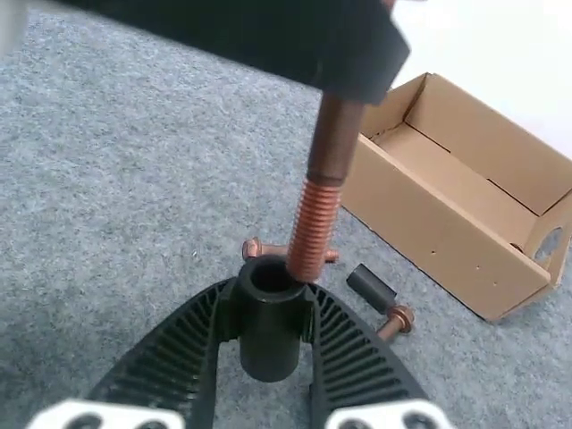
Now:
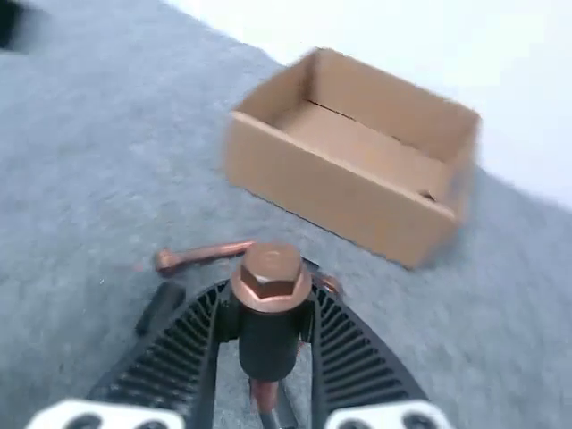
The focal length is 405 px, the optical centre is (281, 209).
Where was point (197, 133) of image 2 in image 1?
[299, 135]
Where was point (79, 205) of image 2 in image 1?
[185, 178]
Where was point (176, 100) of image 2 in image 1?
[284, 99]
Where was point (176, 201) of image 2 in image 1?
[269, 195]
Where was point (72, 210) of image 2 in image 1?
[179, 182]
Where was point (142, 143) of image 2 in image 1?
[248, 133]
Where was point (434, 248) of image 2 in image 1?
[519, 305]
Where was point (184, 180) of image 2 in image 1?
[280, 176]
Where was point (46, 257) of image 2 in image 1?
[150, 220]
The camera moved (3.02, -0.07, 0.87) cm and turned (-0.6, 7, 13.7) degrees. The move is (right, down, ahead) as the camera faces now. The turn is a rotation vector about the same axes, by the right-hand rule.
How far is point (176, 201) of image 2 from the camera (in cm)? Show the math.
In image 1: (269, 195)
Lens distortion: small
With the camera's turn undone = (269, 195) rotated by (0.6, -7, -13.7) degrees = (216, 200)
Shift in x = 216 - 176 = 40 px
Pixels from centre = 216 - 281 = -65 px
Depth = (focal length × move right - pixels from centre × move ahead) / shift = (405 × 3.02 - (-65) × 0.87) / 40 = (1223.1 - (-56.55)) / 40 = 1279.65 / 40 = 32.0 cm
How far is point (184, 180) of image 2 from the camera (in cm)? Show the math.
In image 1: (280, 176)
Lens distortion: small
With the camera's turn undone = (280, 176) rotated by (0.6, -7, -13.7) degrees = (222, 179)
Shift in x = 222 - 184 = 38 px
Pixels from centre = 222 - 281 = -59 px
Depth = (focal length × move right - pixels from centre × move ahead) / shift = (405 × 3.02 - (-59) × 0.87) / 38 = (1223.1 - (-51.33)) / 38 = 1274.43 / 38 = 33.5 cm
